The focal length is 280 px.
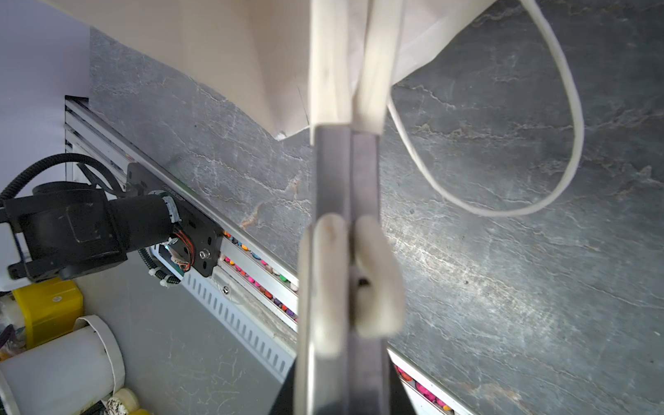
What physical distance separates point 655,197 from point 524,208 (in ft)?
0.21

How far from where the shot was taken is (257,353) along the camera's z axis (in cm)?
35.3

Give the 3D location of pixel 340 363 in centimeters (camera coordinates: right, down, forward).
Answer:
(0.2, 3.0, 5.7)

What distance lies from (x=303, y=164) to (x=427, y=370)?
20.6 cm

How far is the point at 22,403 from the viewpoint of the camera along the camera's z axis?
0.45 m

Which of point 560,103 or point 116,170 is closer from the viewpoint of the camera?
point 560,103

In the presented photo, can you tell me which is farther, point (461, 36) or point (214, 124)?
point (214, 124)

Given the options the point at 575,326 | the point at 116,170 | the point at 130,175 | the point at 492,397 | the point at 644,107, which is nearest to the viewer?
the point at 644,107

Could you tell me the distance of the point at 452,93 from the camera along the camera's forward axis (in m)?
0.19

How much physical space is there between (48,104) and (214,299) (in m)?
0.45

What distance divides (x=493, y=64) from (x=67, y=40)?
627mm

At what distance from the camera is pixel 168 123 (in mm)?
366

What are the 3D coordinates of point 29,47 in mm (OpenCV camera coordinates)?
(-467, -231, 438)

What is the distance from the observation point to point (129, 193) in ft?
1.33

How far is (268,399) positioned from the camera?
355 mm

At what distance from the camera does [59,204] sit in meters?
0.27

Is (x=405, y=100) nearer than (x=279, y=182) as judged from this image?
Yes

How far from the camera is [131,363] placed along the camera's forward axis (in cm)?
53.8

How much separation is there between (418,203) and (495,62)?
0.10m

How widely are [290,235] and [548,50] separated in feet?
0.81

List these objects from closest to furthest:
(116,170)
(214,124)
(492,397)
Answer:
(492,397) → (214,124) → (116,170)

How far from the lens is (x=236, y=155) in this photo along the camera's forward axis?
12.31 inches

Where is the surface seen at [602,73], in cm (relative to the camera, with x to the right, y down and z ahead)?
(15.6, -7.3, 15.3)
